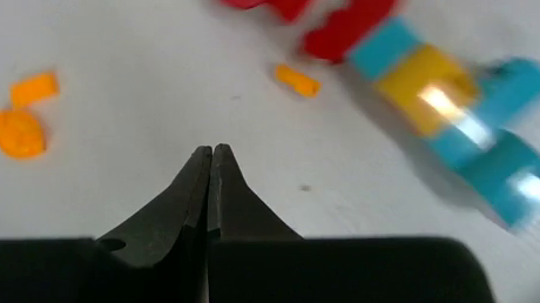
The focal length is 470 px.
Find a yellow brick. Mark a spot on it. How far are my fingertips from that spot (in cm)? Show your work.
Where the fingertips would meet: pixel (214, 155), depth: about 14.9 cm
Yellow brick: pixel (429, 86), depth: about 21.3 cm
Forward = object depth - fingertip depth = 21.3 - 14.9 = 6.4 cm
Right of the fingertips: about 9.6 cm
Down from the fingertips: about -2.3 cm
Straight-line distance = sqrt(forward^2 + right^2 + down^2) = sqrt(6.4^2 + 9.6^2 + (-2.3)^2) = 11.8 cm
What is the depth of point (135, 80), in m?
0.30
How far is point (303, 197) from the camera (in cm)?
27.6
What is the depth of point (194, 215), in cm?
9.5
